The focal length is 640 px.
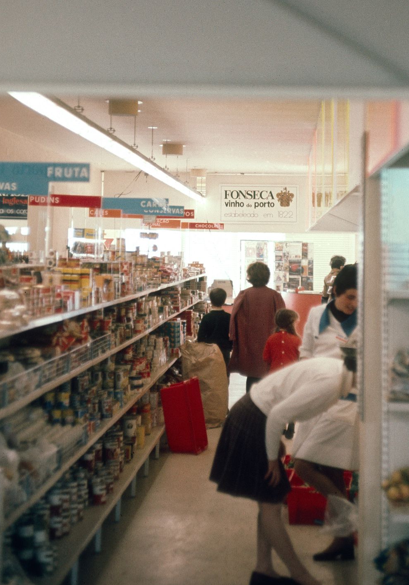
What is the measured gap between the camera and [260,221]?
14.4 meters

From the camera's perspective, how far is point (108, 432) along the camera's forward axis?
5.03 m

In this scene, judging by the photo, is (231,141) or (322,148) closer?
(322,148)

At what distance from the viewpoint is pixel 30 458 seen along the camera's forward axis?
3381 mm

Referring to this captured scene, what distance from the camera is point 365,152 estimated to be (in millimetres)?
3108

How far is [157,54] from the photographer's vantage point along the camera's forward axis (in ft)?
7.40

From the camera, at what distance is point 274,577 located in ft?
11.1

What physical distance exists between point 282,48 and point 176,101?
571cm

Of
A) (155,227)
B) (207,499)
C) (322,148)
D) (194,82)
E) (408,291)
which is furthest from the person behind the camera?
(155,227)

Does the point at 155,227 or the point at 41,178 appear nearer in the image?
the point at 41,178

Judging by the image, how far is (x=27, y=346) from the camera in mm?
3713

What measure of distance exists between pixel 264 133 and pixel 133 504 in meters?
6.21

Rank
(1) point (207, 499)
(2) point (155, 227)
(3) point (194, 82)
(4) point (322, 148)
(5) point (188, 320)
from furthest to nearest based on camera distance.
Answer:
(2) point (155, 227), (5) point (188, 320), (4) point (322, 148), (1) point (207, 499), (3) point (194, 82)

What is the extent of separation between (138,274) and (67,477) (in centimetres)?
277

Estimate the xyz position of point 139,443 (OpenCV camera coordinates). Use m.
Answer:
(-0.56, 1.32, 5.77)

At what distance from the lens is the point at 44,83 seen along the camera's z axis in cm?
230

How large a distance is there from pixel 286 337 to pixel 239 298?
2.94 feet

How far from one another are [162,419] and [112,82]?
16.3ft

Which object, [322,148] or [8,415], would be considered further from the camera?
[322,148]

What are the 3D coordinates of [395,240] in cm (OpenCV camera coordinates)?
(90, -25, 301)

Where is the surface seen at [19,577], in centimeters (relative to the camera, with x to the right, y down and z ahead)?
(-84, 128, 304)

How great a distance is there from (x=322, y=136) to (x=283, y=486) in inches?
176

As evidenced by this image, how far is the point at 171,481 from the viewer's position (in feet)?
18.0
